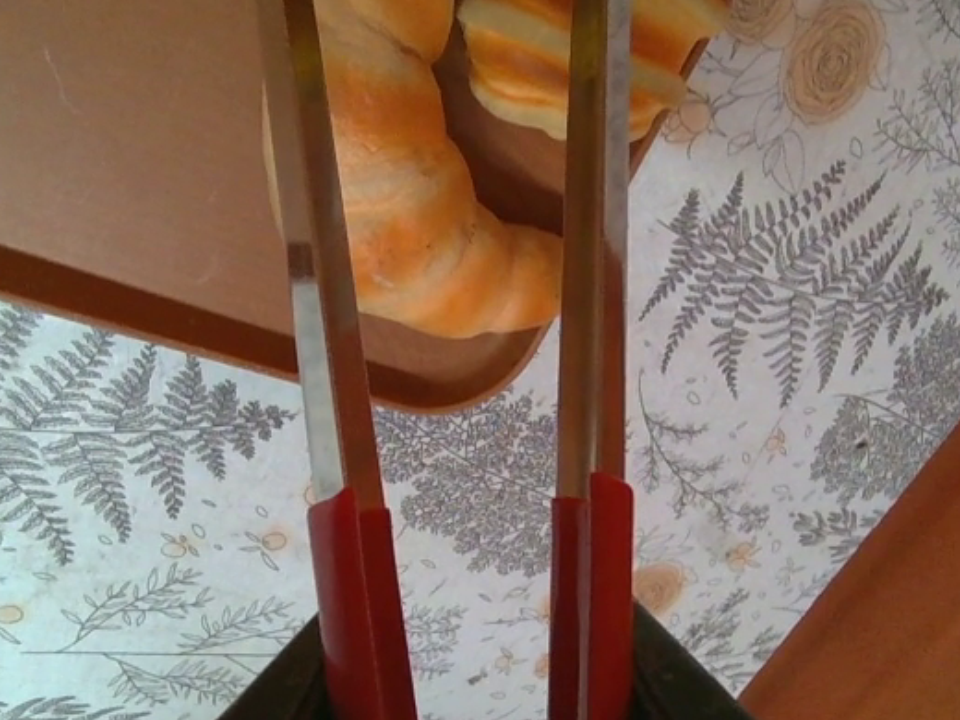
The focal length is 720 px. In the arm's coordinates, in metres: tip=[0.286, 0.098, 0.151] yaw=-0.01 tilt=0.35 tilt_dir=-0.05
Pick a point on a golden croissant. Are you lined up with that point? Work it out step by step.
Golden croissant: at (412, 196)
Going straight down, the gripper lands at: (309, 288)
Error right in the picture ≈ 0.022 m
Error up in the picture ≈ 0.034 m
Picture right, in the arm's axes = (cos(yaw), sin(yaw)) = (cos(-0.01), sin(-0.01)) = (1.000, -0.010)
Picture up, in the arm's axes = (-sin(yaw), cos(yaw)) = (0.010, 1.000)
Move = error right × picture right + error up × picture up = 0.022 × (1.000, -0.010) + 0.034 × (0.010, 1.000) = (0.022, 0.034) m
New position = tip + move = (0.286, 0.098) + (0.022, 0.034) = (0.308, 0.132) m
Length of the move = √(0.022² + 0.034²) = 0.040 m
Lined up (within 0.02 m)? 0.040 ≥ 0.02, so no
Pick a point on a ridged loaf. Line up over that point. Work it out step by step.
Ridged loaf: at (643, 13)
Going straight down, the gripper lands at: (309, 288)
Error right in the picture ≈ 0.079 m
Error up in the picture ≈ 0.072 m
Picture right, in the arm's axes = (cos(yaw), sin(yaw)) = (cos(-0.01), sin(-0.01)) = (1.000, -0.010)
Picture up, in the arm's axes = (-sin(yaw), cos(yaw)) = (0.010, 1.000)
Move = error right × picture right + error up × picture up = 0.079 × (1.000, -0.010) + 0.072 × (0.010, 1.000) = (0.080, 0.071) m
New position = tip + move = (0.286, 0.098) + (0.080, 0.071) = (0.366, 0.169) m
Length of the move = √(0.080² + 0.071²) = 0.107 m
Lined up to begin with (within 0.02 m)? 0.107 ≥ 0.02, so no
